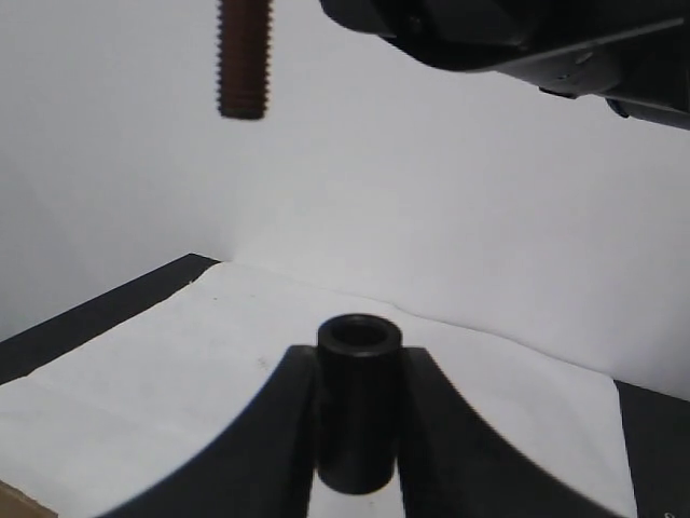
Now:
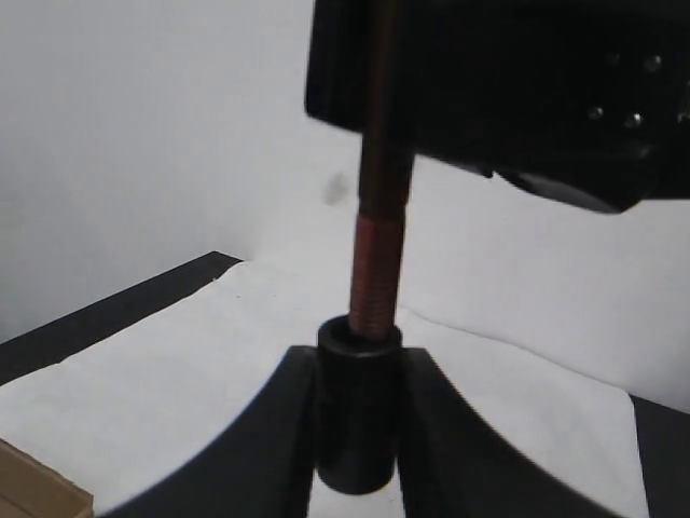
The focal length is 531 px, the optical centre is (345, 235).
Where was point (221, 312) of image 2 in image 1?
[198, 315]
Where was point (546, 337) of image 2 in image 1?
[529, 326]
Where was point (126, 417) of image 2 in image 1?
[97, 429]
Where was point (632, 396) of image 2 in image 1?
[616, 381]
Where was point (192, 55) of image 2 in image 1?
[157, 52]
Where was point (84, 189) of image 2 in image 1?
[54, 195]
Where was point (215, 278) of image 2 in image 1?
[191, 281]
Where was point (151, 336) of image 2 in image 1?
[124, 343]
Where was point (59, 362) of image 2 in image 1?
[26, 374]
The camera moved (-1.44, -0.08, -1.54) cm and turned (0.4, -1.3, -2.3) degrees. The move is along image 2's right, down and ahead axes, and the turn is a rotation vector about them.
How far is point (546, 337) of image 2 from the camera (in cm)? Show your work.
Same point in image 1: (529, 326)
Lens distortion: small
Without the rotation = (529, 326) rotated by (-0.4, 1.3, 2.3) degrees = (539, 338)
Parallax in x = 539 - 546 = -7 px, too small to triangulate
Depth by eye ~ 71.3 cm
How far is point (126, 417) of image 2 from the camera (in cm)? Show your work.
Same point in image 1: (97, 429)
Lens distortion: small
Without the rotation = (97, 429) rotated by (-0.4, 1.3, 2.3) degrees = (103, 421)
Parallax in x = 103 - 126 = -23 px
Pixels from centre = 103 - 345 = -242 px
Depth = (focal length * move right - pixels from centre * move ahead) / parallax = (531 * (-1.44) - (-242) * (-1.54)) / (-23) = (-764.64 - 372.68) / (-23) = -1137.32 / (-23) = 49.4 cm
